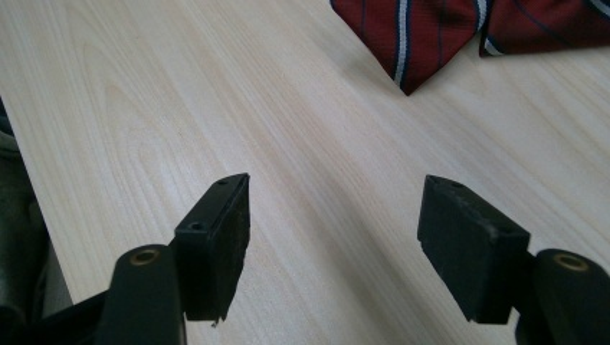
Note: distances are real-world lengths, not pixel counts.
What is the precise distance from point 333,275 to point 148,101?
0.490 ft

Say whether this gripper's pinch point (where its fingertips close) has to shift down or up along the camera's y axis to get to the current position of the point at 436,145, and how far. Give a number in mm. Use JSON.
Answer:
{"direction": "up", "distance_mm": 20}

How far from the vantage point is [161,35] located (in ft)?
0.665

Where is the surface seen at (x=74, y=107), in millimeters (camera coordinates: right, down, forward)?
(-149, -42, 201)

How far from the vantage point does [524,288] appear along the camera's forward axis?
67 millimetres

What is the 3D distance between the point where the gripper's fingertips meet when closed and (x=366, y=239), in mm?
49

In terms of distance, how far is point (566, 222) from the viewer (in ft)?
0.446

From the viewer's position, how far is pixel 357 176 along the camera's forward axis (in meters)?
0.157

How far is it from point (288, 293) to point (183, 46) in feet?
0.529

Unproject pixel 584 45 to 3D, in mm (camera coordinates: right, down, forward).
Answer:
(136, -62, 151)

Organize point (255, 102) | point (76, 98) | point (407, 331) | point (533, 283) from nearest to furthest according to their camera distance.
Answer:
point (533, 283) < point (407, 331) < point (255, 102) < point (76, 98)

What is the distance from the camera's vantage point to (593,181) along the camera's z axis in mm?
138

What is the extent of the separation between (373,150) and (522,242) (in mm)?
98

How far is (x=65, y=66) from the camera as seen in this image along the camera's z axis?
0.211 metres

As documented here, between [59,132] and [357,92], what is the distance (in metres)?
0.187

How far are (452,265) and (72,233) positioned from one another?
0.196m

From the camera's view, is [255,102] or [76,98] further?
[76,98]

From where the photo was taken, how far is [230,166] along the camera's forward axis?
0.170m

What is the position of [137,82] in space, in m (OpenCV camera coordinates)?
(-0.105, -0.057, 0.196)

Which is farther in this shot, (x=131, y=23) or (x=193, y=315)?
(x=131, y=23)

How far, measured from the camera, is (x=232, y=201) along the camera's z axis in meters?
0.083

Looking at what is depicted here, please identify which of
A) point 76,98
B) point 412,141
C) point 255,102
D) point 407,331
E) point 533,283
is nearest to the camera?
point 533,283

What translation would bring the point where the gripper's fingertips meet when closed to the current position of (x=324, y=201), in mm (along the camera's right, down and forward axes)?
(1, 8, 44)

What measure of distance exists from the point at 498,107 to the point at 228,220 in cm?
14.5

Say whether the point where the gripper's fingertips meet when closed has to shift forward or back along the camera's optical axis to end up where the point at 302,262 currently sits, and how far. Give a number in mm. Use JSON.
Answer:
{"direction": "forward", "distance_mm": 39}

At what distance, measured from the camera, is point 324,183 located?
0.522 ft
